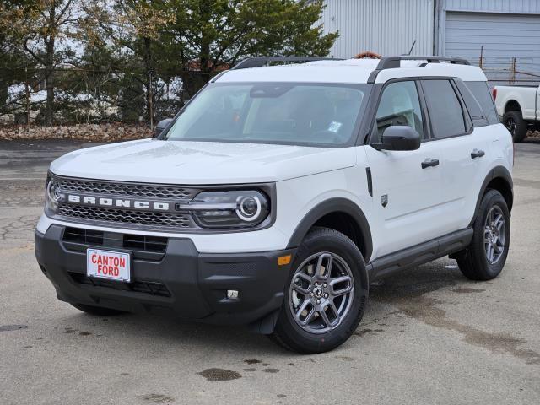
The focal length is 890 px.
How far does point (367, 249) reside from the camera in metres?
5.70

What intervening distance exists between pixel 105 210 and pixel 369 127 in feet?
6.03

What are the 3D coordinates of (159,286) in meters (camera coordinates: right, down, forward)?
(-0.62, 0.47, 4.96)

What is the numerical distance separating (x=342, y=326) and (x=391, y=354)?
0.34 m

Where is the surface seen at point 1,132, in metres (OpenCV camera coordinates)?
(-6.59, -1.73, 21.75)

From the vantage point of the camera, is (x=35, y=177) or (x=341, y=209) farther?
(x=35, y=177)

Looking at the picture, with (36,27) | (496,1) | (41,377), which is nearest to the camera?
(41,377)

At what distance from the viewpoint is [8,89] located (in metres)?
21.8

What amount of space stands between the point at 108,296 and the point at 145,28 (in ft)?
58.7

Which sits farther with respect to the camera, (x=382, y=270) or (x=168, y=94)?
(x=168, y=94)

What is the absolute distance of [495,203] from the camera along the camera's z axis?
24.1 feet

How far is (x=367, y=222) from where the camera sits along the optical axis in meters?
5.66

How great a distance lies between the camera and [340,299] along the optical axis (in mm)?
5488

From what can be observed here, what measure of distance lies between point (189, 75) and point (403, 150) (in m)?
18.3

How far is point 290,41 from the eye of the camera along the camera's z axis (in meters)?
24.1

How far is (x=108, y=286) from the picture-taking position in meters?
5.15

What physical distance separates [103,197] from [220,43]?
18240 millimetres

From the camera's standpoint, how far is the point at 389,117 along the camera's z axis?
20.2 ft

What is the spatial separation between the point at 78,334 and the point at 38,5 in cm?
1698

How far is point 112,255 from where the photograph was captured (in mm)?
5012

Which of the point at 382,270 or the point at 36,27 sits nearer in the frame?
the point at 382,270

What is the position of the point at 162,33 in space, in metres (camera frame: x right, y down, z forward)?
(-2.77, -4.35, 22.83)

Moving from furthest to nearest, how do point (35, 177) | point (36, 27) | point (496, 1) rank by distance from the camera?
point (496, 1) → point (36, 27) → point (35, 177)
